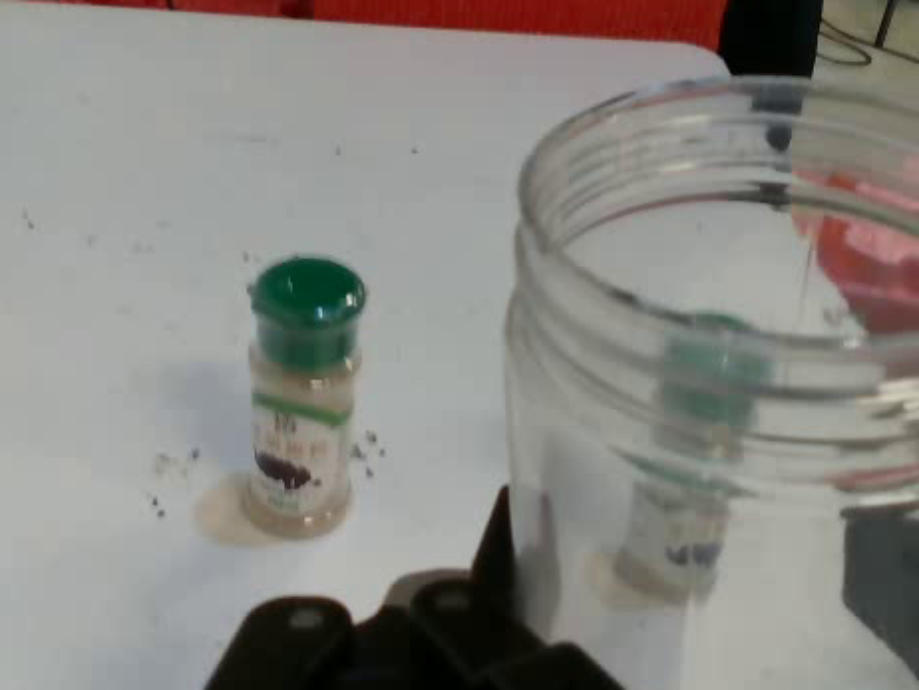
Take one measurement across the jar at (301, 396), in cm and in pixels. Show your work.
True span ≈ 3.3 cm
Endpoints: (253, 395), (353, 398)
Span in the image = √((353 - 253)² + (398 - 395)²) = 100 px
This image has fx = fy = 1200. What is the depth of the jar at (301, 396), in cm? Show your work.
Depth = focal length × true span / span in the image = 1200 × 3.3 / 100 = 39.6 cm
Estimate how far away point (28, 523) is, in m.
0.434
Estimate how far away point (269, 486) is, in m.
0.426
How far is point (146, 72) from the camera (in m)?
0.723
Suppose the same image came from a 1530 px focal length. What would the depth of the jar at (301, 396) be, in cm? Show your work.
Depth = focal length × true span / span in the image = 1530 × 3.3 / 100 = 50.5 cm
